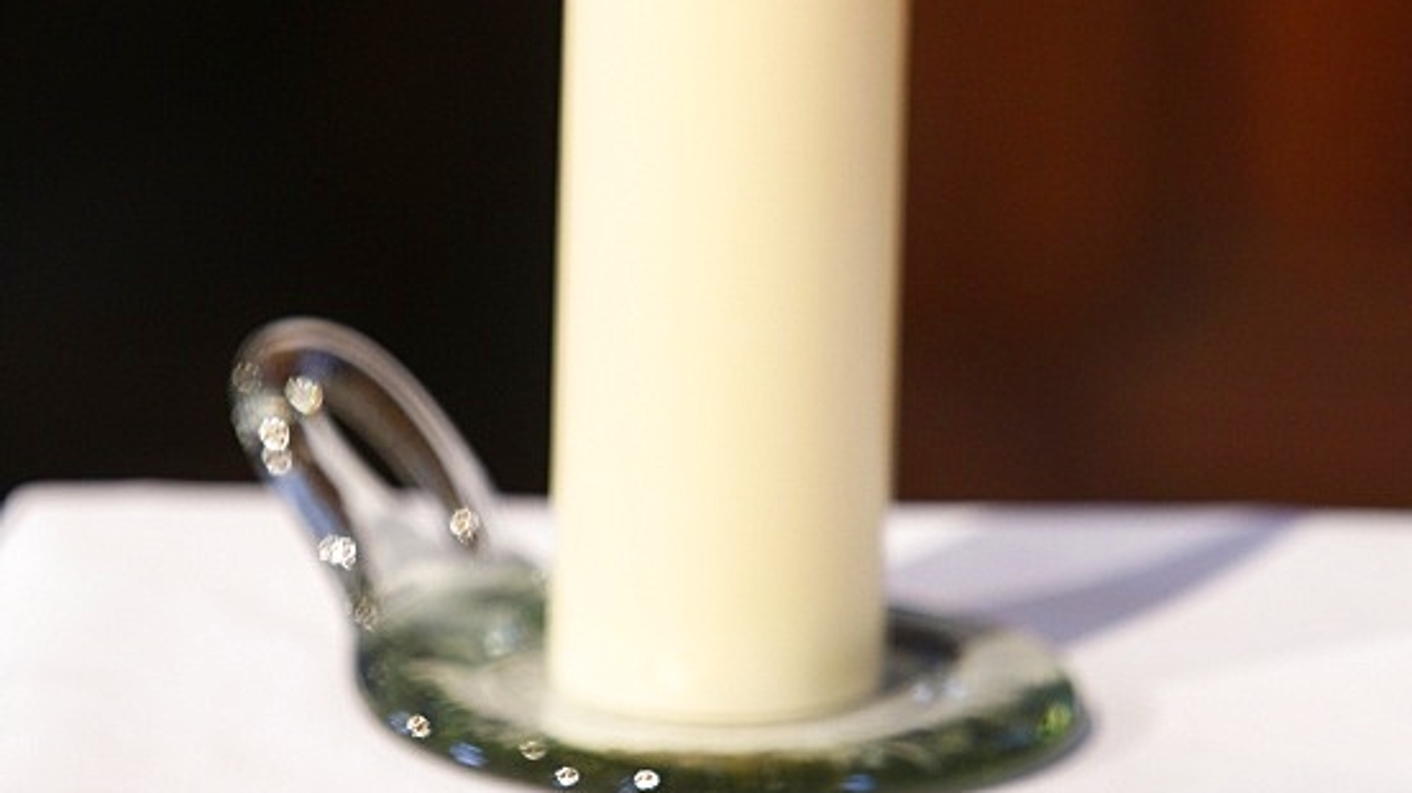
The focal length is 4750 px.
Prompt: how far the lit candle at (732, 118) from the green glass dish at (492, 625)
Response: Straight line: 97mm.

